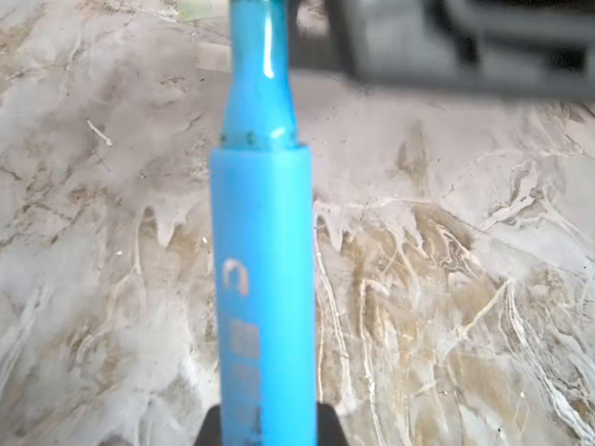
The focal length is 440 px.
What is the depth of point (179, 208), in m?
0.225
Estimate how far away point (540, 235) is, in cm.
31.3
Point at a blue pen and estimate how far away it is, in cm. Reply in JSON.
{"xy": [264, 247], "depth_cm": 5.9}
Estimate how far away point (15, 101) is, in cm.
22.4
